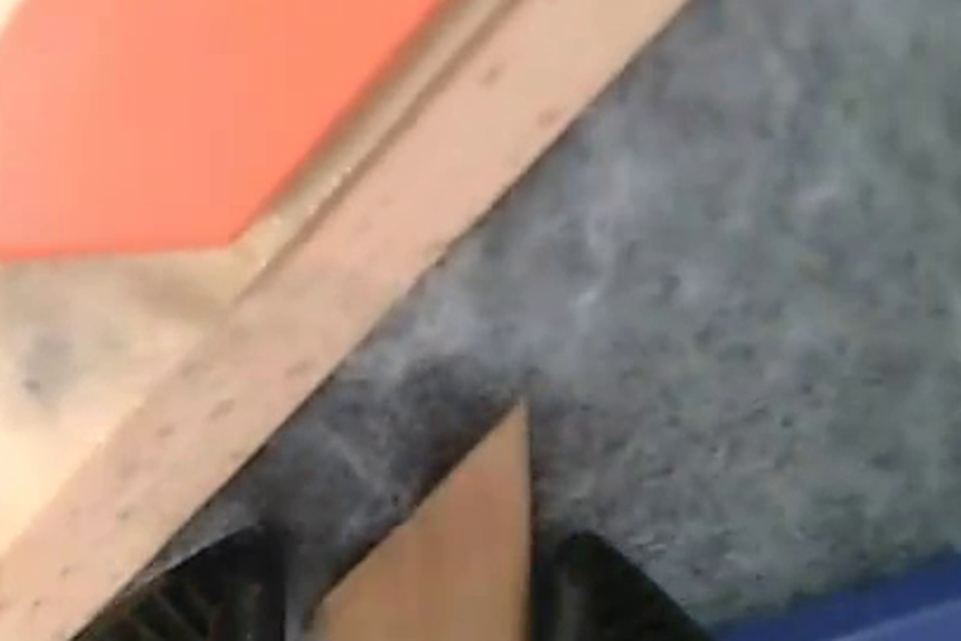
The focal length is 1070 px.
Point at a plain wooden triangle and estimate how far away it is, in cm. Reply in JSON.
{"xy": [439, 620], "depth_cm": 11.5}
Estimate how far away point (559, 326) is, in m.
0.11
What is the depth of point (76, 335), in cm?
10.7
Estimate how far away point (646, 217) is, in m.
0.10
